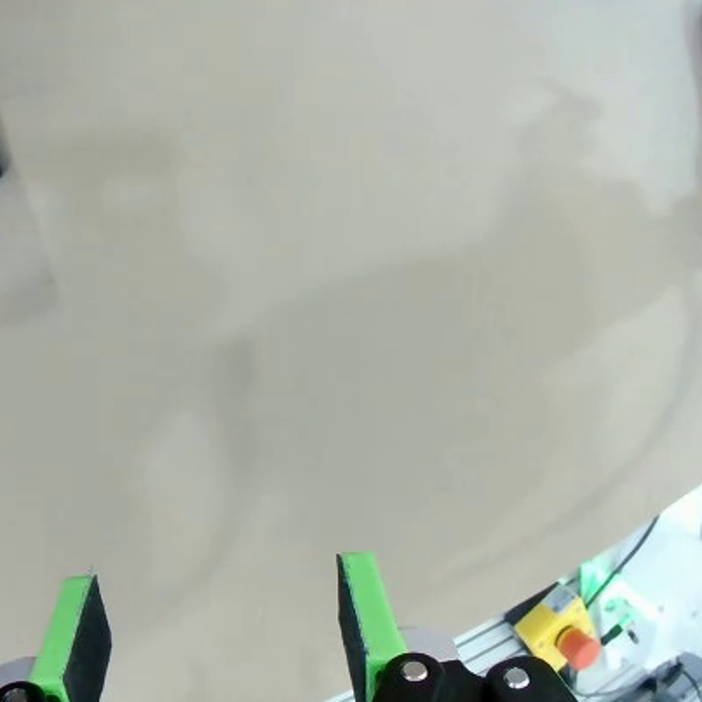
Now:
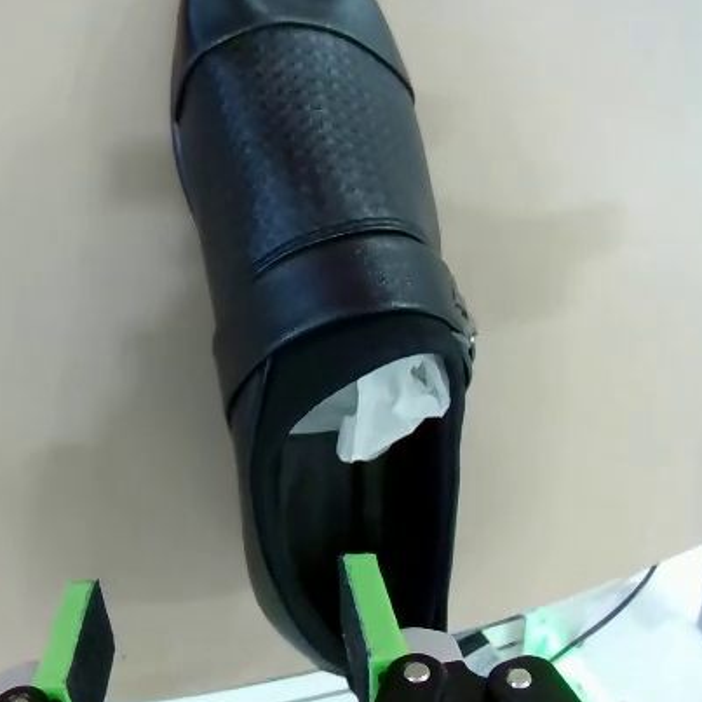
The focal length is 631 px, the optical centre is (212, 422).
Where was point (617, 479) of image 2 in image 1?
[638, 462]
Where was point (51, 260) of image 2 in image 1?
[329, 415]
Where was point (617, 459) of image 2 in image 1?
[637, 449]
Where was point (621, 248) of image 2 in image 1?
[628, 322]
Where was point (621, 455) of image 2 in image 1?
[639, 446]
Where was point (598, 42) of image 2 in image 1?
[608, 190]
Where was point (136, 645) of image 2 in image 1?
hidden
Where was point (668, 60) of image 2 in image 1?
[648, 183]
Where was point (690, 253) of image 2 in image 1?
[668, 309]
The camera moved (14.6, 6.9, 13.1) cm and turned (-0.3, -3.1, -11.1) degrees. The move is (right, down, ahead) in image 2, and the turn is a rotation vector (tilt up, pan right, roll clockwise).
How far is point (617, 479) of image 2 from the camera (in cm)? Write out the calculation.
Match in image 1: (638, 462)
Lens distortion: too large to triangulate
Depth by eye ≈ 28.7 cm
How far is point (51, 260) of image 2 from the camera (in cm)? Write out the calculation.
Match in image 1: (329, 415)
Lens distortion: too large to triangulate
Depth by eye ≈ 22.4 cm
